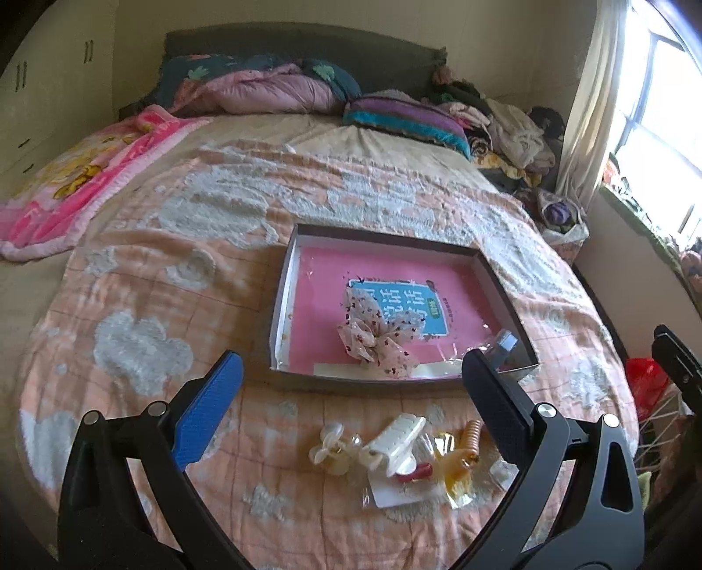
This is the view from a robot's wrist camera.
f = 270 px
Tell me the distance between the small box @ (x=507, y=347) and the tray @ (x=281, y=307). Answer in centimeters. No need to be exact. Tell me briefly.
A string stretched from the small box @ (x=507, y=347) to the tray @ (x=281, y=307) would measure 26 cm.
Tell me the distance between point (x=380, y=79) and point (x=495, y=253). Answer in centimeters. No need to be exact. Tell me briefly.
A string stretched from point (x=380, y=79) to point (x=495, y=253) would measure 172 cm.
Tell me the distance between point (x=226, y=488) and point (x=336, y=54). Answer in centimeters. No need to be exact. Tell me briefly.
A string stretched from point (x=226, y=488) to point (x=336, y=54) would measure 215 cm.
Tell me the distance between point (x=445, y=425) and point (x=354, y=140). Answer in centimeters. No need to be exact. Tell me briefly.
A string stretched from point (x=445, y=425) to point (x=354, y=140) would measure 92 cm.
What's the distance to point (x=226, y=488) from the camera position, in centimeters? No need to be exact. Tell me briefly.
The depth of point (x=226, y=488) is 16 cm.
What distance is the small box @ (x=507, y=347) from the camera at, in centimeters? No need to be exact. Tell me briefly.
The estimated depth of the small box @ (x=507, y=347) from the camera is 26 cm.
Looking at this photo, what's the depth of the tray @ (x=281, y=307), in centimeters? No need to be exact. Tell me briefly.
From the lens, the tray @ (x=281, y=307) is about 28 cm away.
